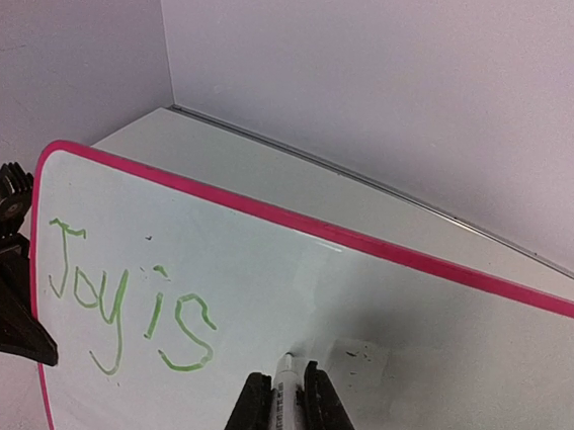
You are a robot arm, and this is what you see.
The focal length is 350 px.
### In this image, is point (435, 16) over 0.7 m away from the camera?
Nope

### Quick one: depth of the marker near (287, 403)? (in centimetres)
Roughly 7.8 cm

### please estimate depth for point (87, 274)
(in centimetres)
Roughly 17.1 cm

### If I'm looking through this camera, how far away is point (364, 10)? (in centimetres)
Roughly 43.3 cm

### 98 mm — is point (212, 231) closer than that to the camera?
Nope

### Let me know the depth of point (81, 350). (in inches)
Roughly 7.2 in

